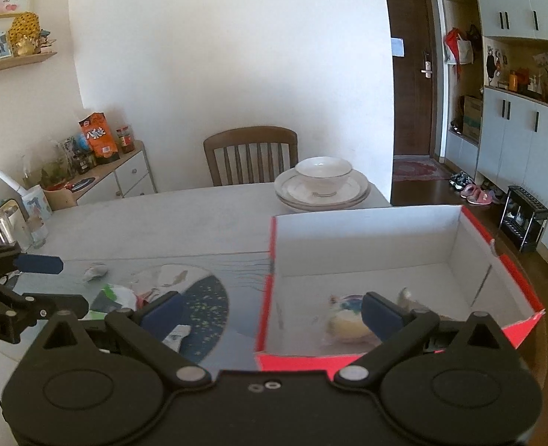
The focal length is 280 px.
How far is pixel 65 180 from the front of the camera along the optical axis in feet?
3.26

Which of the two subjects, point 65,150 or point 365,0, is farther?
point 65,150

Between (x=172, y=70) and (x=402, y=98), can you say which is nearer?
(x=172, y=70)

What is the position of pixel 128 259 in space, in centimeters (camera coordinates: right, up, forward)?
(-29.9, -7.4, 50.9)

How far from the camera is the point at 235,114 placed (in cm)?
124.4

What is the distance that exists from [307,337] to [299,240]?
13.2 centimetres

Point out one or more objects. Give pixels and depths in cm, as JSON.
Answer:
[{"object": "crumpled scrap", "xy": [95, 271], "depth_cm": 43.7}, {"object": "small pouch", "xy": [348, 320], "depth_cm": 28.0}, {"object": "red box", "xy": [310, 362], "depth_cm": 18.5}]

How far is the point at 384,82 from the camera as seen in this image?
1.11m

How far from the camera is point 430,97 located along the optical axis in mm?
2478

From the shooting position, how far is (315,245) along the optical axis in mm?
382

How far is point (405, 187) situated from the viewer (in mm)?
2279

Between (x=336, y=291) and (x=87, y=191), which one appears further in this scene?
(x=87, y=191)

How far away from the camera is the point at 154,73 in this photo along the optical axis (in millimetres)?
1129

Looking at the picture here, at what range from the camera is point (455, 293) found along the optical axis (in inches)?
12.96

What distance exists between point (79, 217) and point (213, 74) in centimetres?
86.5

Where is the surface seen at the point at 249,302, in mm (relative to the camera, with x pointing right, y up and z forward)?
(-35, -114, 383)

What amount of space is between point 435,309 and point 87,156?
4.864 ft

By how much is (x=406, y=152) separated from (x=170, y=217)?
115.49 inches
